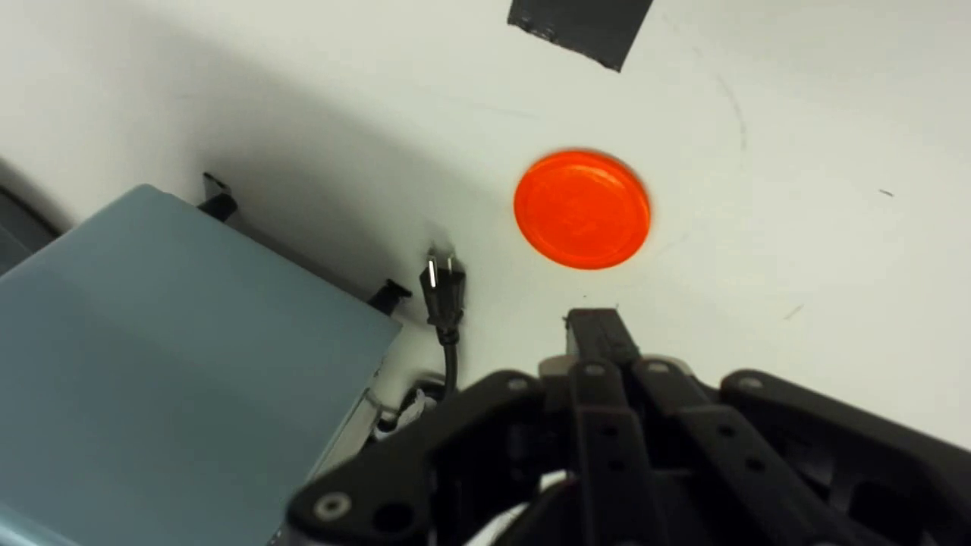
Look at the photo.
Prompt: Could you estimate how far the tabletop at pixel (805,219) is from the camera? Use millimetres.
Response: Approx. 240 millimetres

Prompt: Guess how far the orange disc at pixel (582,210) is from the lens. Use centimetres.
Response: Approx. 27.2 centimetres

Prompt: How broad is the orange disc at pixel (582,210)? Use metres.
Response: Approx. 0.067 metres

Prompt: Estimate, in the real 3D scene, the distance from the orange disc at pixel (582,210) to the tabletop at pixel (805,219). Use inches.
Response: Approx. 3.8 inches

